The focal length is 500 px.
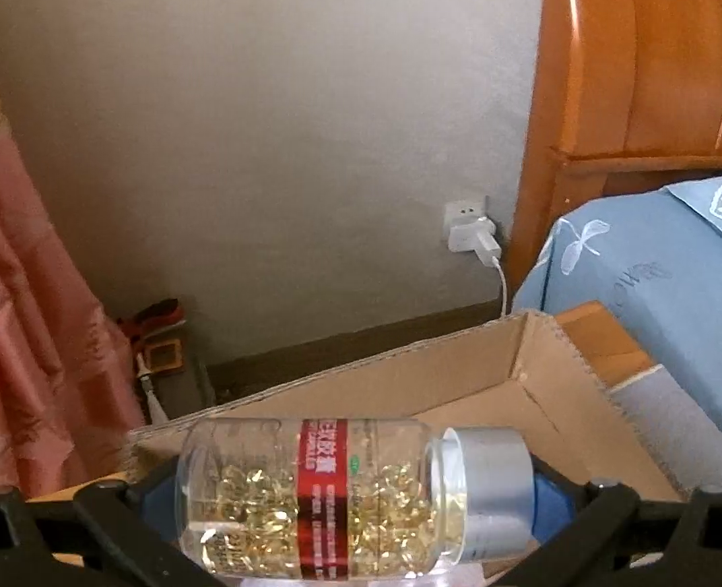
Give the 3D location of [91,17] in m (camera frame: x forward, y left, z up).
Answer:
(0.514, 0.346, 0.368)

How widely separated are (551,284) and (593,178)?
0.176m

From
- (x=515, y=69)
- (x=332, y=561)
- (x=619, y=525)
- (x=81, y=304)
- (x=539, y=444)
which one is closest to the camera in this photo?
(x=619, y=525)

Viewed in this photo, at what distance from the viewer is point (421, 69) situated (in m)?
0.706

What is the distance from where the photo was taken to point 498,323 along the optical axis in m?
0.287

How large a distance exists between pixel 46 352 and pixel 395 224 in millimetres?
598

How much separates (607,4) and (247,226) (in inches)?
24.96

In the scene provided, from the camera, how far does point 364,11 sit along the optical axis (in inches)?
24.67

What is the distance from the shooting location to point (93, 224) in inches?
27.40

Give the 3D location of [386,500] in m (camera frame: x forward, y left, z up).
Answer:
(0.104, -0.006, -0.045)

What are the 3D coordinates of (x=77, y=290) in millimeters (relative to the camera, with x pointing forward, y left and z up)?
(550, 350, 10)

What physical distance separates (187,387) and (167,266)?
0.204 m

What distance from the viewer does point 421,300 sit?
1.000 metres

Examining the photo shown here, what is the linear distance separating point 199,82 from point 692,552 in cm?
71.2

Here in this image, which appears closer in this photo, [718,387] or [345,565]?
[345,565]

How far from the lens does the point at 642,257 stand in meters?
0.597

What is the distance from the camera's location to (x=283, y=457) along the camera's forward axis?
107 mm

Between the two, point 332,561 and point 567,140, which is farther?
point 567,140

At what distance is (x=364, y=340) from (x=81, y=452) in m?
0.602

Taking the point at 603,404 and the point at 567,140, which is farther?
the point at 567,140

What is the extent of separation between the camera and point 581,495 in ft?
0.319

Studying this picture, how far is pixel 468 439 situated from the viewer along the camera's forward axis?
11.4cm

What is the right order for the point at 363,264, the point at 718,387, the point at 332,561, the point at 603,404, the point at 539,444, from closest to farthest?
the point at 332,561
the point at 603,404
the point at 539,444
the point at 718,387
the point at 363,264
